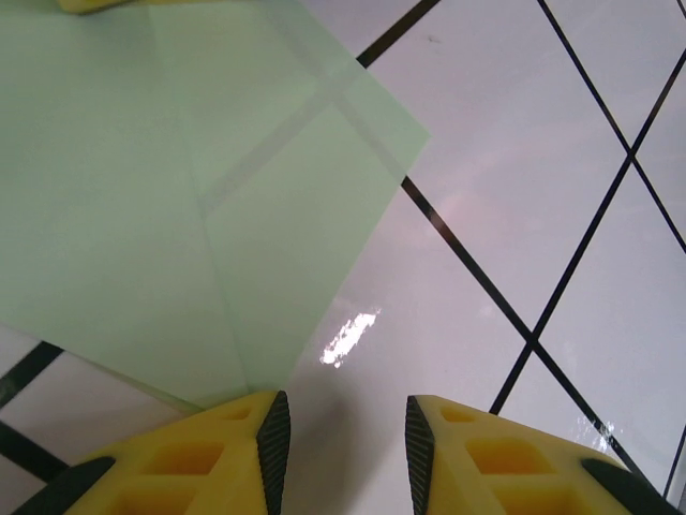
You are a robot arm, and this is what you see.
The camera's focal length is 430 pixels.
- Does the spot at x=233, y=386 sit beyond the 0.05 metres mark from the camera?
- yep
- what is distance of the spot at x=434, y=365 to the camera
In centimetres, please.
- It's 11.9 centimetres away.
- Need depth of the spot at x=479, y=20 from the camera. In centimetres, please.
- I'd say 13.8 centimetres.
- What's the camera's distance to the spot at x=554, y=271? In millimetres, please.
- 147 millimetres from the camera.
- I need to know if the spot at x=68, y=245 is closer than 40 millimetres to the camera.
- nope
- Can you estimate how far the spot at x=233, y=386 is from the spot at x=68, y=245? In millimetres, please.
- About 43 millimetres.
